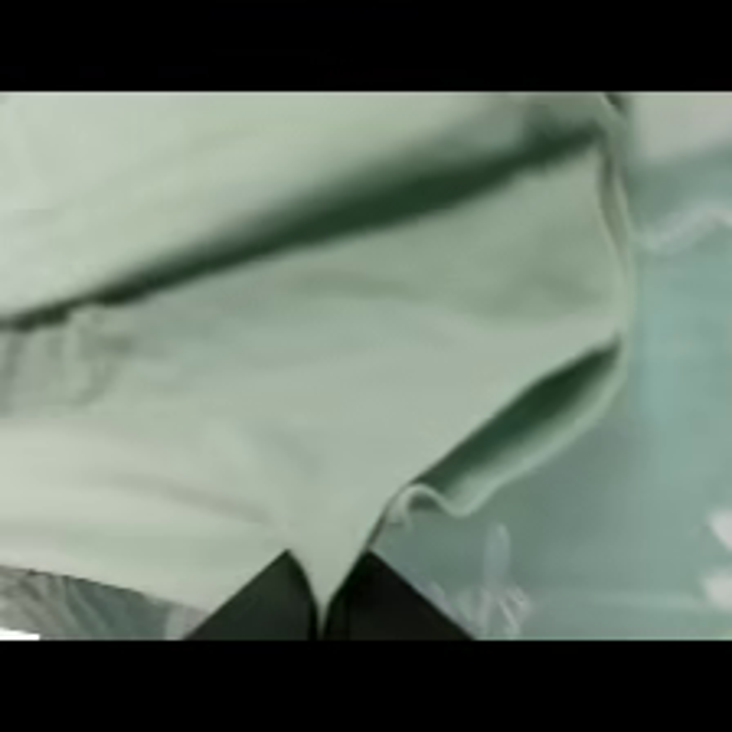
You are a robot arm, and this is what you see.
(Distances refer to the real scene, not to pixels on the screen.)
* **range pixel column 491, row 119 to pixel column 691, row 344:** 9.6 cm
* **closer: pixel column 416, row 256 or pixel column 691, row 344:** pixel column 691, row 344
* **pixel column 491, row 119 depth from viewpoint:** 24.6 cm
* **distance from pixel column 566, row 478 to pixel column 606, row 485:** 1.4 cm
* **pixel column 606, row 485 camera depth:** 26.0 cm
